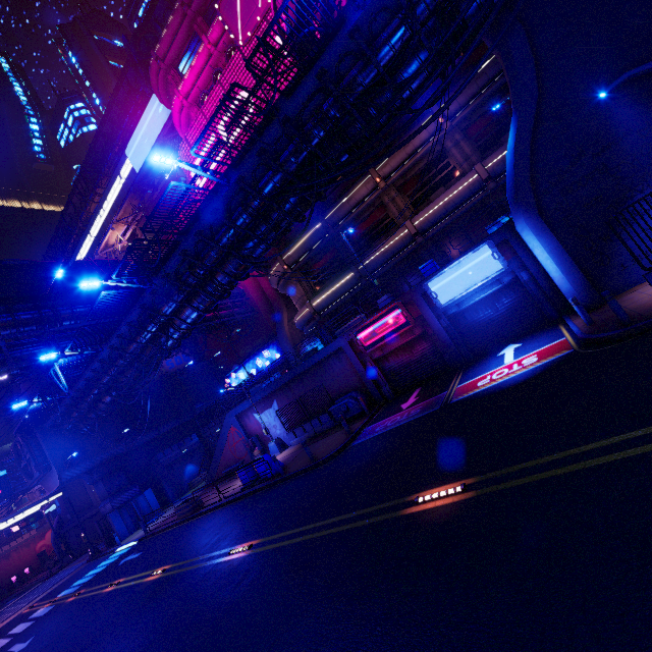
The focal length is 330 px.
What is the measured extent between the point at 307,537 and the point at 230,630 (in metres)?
2.56

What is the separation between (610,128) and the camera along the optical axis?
1151cm

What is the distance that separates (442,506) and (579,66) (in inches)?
604

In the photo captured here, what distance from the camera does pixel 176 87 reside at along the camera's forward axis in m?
29.8

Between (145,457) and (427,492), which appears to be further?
(145,457)

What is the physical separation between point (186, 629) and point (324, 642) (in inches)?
200

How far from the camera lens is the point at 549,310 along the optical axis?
15.0 m

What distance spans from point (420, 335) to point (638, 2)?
14.5 m

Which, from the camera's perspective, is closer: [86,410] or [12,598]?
[86,410]

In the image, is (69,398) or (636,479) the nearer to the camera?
(636,479)

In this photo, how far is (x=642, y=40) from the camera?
10.8 metres

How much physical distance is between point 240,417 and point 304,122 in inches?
844

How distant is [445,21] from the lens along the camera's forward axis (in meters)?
10.8

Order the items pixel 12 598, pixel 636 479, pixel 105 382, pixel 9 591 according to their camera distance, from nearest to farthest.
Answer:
pixel 636 479 → pixel 105 382 → pixel 12 598 → pixel 9 591

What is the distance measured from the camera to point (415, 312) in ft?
59.0

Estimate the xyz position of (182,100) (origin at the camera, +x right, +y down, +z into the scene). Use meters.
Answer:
(-13.12, -20.68, 29.88)

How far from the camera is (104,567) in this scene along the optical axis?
2297cm

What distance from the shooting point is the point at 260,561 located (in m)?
9.05

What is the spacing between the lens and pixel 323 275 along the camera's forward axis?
27359mm

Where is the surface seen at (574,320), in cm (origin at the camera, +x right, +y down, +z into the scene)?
(946, -21, 1244)

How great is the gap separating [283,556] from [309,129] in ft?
47.2

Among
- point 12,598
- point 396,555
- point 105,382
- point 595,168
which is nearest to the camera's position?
point 396,555

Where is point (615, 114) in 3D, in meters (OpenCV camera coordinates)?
(10.11, -7.38, 11.38)
